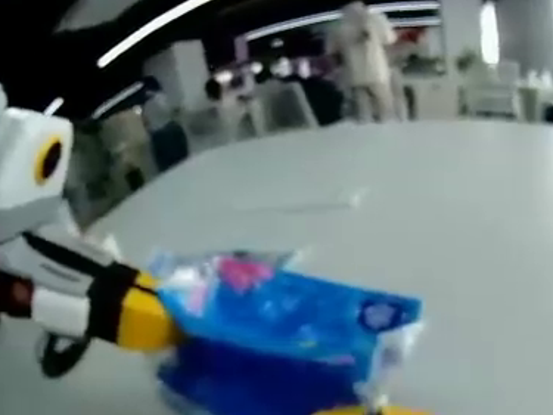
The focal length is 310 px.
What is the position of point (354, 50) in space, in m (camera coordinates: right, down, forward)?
(0.527, -1.281, 2.258)

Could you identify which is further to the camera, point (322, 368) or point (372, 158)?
point (372, 158)

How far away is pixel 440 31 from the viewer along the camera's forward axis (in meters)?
4.110

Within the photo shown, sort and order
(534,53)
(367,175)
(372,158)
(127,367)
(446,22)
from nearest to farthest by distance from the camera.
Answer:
(127,367) < (367,175) < (372,158) < (534,53) < (446,22)

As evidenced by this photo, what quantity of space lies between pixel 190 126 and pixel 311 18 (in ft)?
10.999

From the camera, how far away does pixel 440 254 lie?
274mm

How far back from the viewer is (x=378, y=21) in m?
2.145

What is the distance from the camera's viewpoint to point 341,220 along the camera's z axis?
0.392m

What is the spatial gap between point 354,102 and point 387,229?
235.0 cm

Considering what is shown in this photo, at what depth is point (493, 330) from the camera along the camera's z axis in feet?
0.577

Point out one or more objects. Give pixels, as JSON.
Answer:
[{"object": "blue plastic bag", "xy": [286, 338]}]

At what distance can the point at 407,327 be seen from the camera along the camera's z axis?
0.118 m

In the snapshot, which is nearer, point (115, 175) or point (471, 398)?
point (471, 398)

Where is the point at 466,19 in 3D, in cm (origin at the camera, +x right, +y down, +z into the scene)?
(272.3, -331.3, 382.2)

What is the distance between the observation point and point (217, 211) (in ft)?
1.803

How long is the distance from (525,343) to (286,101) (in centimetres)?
219.8

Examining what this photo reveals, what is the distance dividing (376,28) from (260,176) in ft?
7.108

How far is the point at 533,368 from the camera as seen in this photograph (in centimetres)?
13.3
